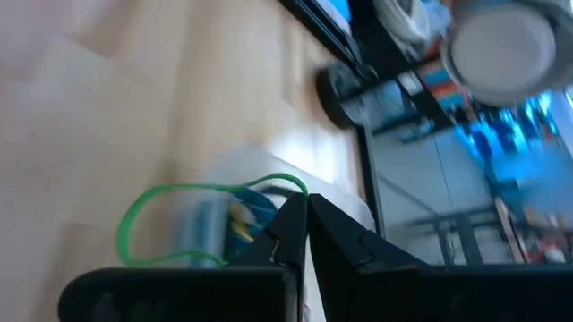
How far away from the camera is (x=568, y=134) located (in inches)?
149.99

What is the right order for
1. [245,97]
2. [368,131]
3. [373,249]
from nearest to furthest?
1. [373,249]
2. [245,97]
3. [368,131]

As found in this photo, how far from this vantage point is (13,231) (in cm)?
15.8

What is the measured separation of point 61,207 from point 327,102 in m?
0.39

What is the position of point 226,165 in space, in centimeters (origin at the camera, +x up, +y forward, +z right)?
(-0.6, 28.8, -5.8)

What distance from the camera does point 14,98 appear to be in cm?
17.6

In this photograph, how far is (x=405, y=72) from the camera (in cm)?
48.4

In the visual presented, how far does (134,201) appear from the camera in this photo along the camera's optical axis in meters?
0.21

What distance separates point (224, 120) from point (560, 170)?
4951 mm

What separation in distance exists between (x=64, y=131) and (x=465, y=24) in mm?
389

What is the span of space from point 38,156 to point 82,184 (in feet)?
0.10

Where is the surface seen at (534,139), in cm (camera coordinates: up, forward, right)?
(27.8, 403.1, 348.2)

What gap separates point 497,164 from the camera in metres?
4.22

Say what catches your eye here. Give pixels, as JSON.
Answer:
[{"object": "green rubber band", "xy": [171, 224]}]

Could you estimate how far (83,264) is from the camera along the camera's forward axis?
0.580 feet

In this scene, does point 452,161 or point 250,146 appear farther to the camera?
point 452,161

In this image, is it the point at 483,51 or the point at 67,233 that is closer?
the point at 67,233

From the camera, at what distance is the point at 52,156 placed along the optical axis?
18.1cm
